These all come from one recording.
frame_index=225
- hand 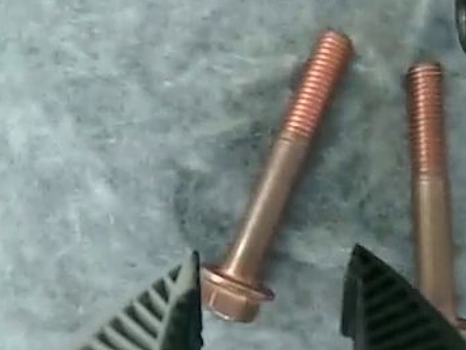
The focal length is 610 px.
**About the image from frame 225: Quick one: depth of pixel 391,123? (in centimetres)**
The depth is 14.9 cm.

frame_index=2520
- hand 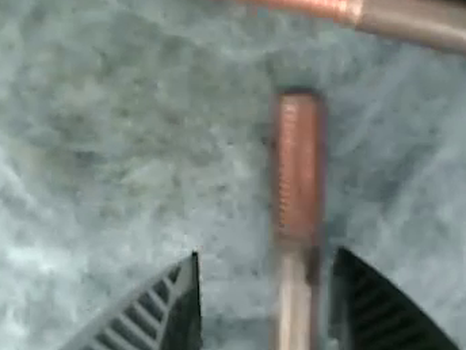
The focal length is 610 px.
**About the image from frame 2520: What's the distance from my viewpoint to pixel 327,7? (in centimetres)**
Maybe 10.9 cm.

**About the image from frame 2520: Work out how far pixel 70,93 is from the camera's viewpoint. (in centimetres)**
It's roughly 12.4 cm from the lens.

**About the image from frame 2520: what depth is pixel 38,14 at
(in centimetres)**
About 11.8 cm from the camera.

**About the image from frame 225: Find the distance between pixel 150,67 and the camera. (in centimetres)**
Close to 15.0 cm.

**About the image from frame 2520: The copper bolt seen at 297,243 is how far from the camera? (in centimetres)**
The camera is 12.6 cm from the copper bolt seen at 297,243.

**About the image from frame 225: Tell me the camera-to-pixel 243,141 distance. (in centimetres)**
Approximately 15.1 cm.

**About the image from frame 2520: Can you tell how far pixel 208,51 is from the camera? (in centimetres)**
Around 11.9 cm.

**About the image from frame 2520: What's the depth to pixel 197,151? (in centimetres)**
Looks like 12.8 cm.

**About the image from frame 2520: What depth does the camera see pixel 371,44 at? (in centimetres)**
It's 11.7 cm away.

